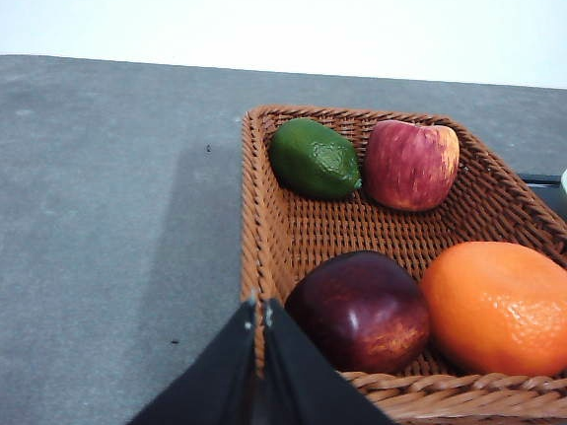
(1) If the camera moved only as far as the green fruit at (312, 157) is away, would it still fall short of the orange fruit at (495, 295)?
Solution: No
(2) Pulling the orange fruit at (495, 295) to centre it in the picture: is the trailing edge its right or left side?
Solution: Right
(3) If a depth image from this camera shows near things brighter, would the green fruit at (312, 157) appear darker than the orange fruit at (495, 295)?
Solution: Yes
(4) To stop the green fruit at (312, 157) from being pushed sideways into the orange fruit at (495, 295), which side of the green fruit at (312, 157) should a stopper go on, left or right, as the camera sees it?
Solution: Right
